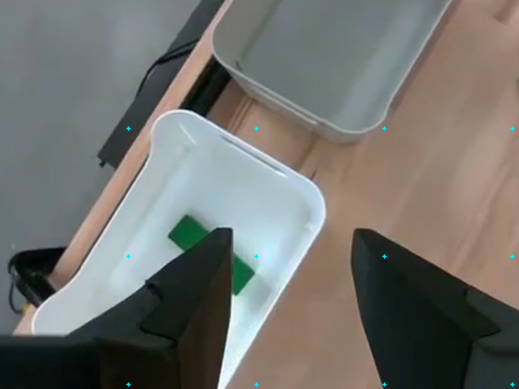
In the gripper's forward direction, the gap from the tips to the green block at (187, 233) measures 23.1 cm.
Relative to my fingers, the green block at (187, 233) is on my left.
